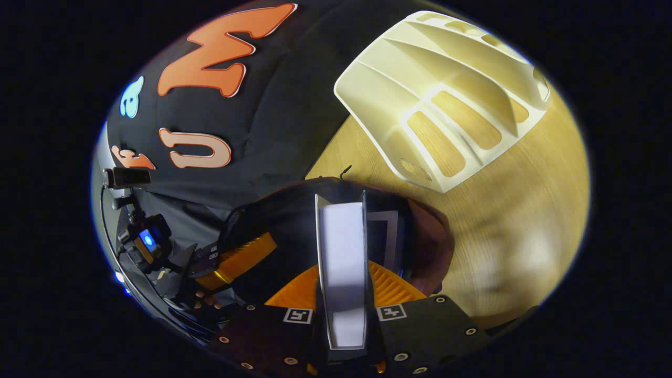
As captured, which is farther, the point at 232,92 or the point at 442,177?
the point at 232,92

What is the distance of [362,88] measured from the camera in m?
0.261

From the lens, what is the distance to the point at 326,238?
109 mm

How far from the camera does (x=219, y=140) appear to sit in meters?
0.446

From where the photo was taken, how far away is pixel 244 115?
39.7cm

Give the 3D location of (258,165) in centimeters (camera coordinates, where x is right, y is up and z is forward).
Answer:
(-33.6, 13.7, 65.6)

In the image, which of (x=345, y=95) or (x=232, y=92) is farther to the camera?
(x=232, y=92)

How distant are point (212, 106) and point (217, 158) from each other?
287 mm

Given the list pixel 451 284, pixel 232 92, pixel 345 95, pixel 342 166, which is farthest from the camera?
pixel 342 166

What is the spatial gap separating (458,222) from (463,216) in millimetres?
14

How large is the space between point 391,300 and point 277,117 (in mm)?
545

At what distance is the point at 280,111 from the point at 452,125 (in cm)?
44.8

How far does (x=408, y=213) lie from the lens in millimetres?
266

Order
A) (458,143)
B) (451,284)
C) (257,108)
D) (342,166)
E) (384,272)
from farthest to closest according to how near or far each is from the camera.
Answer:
(342,166)
(257,108)
(458,143)
(451,284)
(384,272)

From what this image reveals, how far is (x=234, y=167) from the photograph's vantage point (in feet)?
2.053

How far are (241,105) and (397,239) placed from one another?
1.721 feet

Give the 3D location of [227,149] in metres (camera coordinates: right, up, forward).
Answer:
(-0.400, 0.182, 0.508)

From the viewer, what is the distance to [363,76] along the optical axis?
236 millimetres

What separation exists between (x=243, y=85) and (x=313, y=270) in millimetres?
477

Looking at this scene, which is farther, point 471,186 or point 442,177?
point 442,177

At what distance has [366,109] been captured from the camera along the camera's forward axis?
0.273m

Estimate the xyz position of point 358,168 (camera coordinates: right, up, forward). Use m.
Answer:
(0.061, 0.082, 0.477)

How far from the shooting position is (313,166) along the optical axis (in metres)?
0.761
